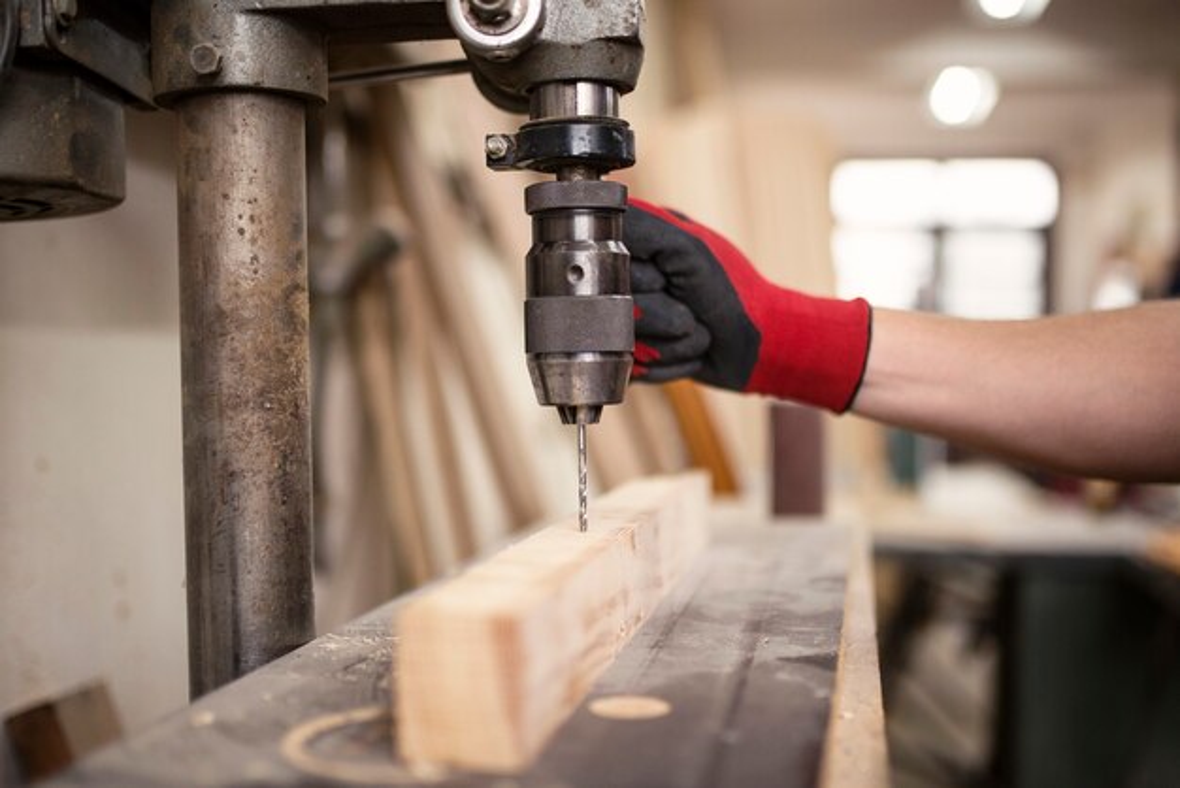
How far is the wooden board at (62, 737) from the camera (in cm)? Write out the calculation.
Edges: (8, 752), (118, 711)
Real span ≈ 9.8 cm
Apparent span = √((118 - 8)² + (752 - 711)²) = 117 px
Focal length ≈ 1140 px
Distance from the camera = focal length · real span / apparent span = 1140 · 9.8 / 117 = 95.5 cm
